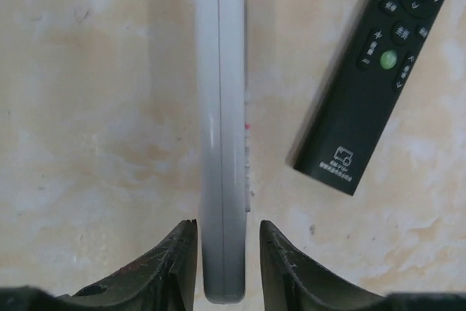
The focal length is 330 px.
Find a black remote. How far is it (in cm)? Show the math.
Pixel: (359, 97)
Edge pixels: (337, 70), (397, 98)
Size in pixels = sqrt((397 - 337)**2 + (98 - 70)**2) = 66 px
Real size ~ 3.7 cm
Depth = focal length * real size / size in pixels = 330 * 3.7 / 66 = 18.5 cm
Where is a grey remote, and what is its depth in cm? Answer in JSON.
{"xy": [221, 150], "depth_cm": 11.3}
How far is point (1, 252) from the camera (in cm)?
14.8
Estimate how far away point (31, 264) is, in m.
0.152
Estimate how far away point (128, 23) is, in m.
0.144
